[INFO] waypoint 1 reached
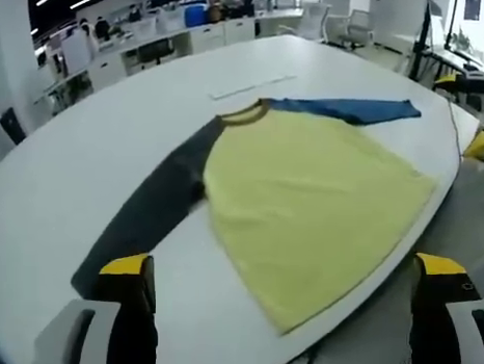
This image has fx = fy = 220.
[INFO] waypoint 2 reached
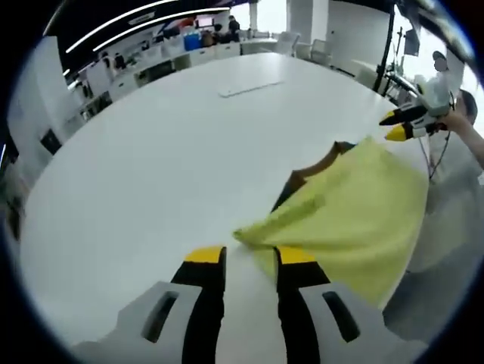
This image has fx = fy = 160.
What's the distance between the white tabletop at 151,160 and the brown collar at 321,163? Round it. 32 centimeters
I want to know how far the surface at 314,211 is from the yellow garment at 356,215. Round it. 7 centimeters
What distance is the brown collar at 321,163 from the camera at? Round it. 25 centimeters
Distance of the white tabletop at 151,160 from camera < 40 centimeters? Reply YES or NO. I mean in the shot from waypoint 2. YES
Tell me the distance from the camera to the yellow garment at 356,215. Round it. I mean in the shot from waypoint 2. 19 centimeters
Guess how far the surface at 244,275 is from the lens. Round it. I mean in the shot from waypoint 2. 16 centimeters
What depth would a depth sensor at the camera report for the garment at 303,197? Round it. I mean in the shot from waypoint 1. 33 centimeters
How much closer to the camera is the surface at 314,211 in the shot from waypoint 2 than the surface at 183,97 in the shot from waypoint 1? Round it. 43 centimeters
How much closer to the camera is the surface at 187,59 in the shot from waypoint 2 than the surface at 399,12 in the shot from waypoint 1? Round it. 104 centimeters
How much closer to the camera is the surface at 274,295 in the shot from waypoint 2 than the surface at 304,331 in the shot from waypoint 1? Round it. 6 centimeters
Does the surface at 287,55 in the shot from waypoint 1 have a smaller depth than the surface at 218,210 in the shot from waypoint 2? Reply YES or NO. NO
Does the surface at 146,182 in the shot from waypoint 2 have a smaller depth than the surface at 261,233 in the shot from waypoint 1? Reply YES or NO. YES
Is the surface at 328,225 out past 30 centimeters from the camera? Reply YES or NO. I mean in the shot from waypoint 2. NO
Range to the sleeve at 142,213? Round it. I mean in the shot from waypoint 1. 35 centimeters
